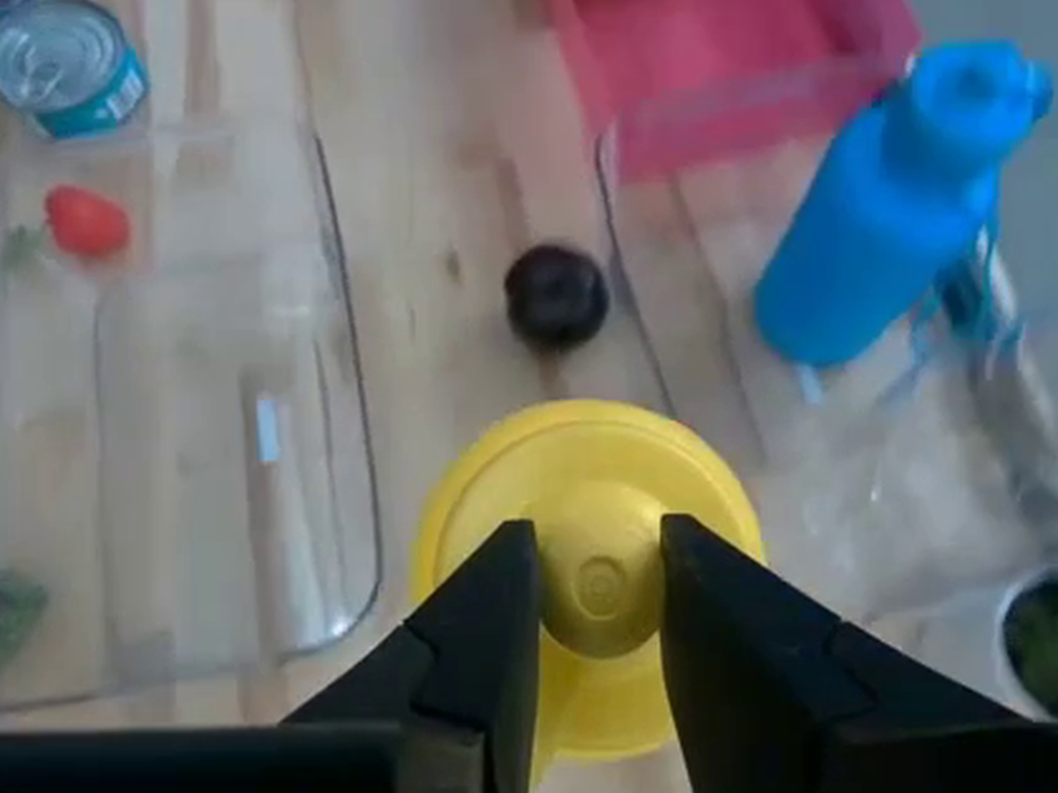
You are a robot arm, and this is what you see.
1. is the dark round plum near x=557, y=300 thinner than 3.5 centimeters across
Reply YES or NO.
NO
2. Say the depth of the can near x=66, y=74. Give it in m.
Approximately 0.478 meters.
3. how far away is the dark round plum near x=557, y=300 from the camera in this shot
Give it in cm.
Roughly 42.1 centimeters.
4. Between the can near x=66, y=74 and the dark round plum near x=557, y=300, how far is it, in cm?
Straight line: 32.5 centimeters.
